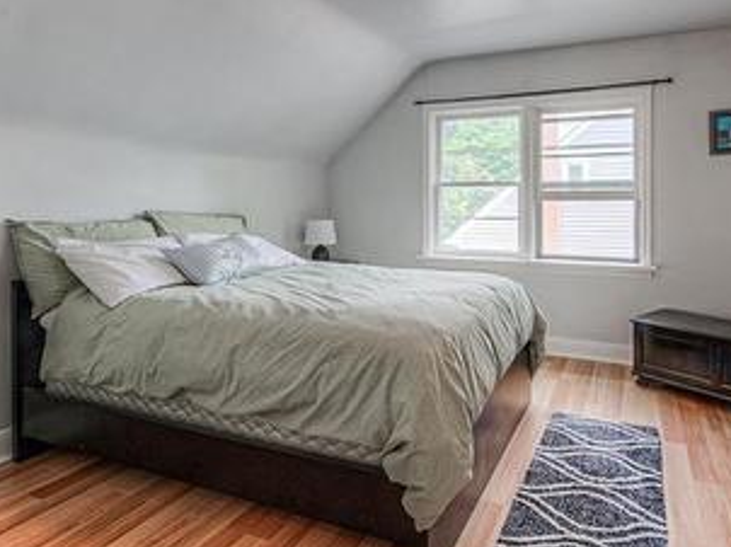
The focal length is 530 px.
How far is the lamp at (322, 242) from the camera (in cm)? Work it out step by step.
Opposite edges: (320, 218), (320, 261)
Real size: about 35.9 cm
Size in the image = 261 - 218 = 43 px
Depth = focal length * real size / size in the image = 530 * 35.9 / 43 = 442.5 cm
